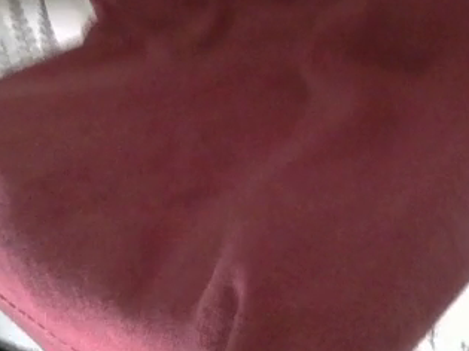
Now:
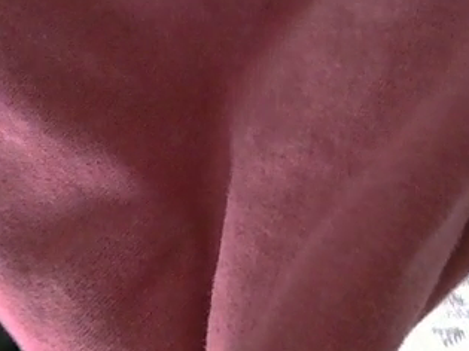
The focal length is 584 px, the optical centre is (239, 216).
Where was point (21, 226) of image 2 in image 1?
moved
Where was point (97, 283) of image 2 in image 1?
moved
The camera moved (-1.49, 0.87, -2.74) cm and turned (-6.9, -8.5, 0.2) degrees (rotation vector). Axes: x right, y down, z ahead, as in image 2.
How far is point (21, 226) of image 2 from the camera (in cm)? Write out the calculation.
Same point in image 1: it moved, so can't triangulate
Depth by eye ≈ 11.5 cm
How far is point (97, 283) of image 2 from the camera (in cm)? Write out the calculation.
Same point in image 1: it moved, so can't triangulate
Depth by eye ≈ 11.3 cm
